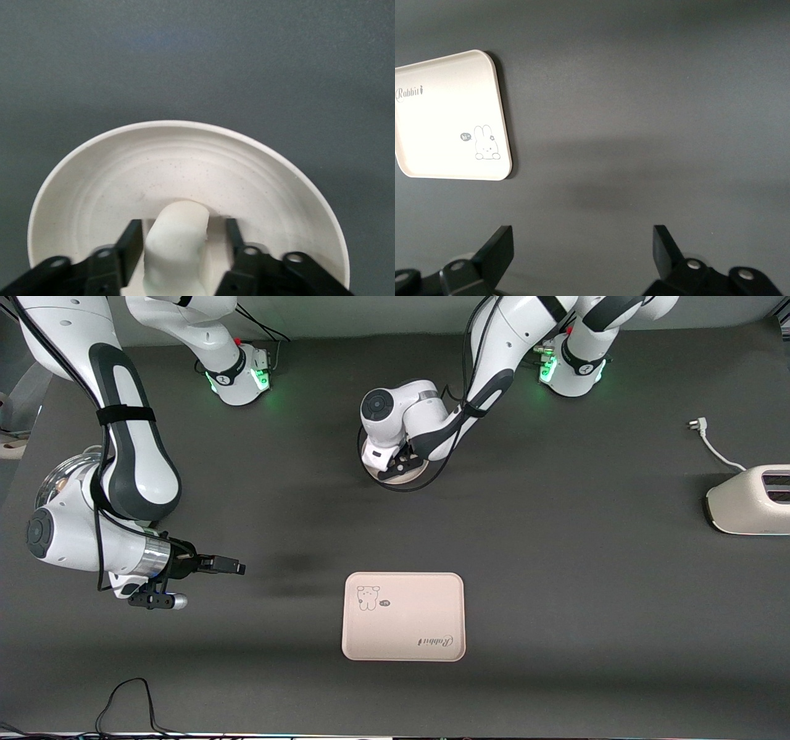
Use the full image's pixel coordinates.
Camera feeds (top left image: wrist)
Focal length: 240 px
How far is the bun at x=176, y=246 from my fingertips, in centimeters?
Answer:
Around 3.7 centimeters
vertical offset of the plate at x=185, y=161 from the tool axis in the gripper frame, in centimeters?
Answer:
Up by 5.6 centimeters
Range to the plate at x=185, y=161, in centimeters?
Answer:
Around 15.2 centimeters
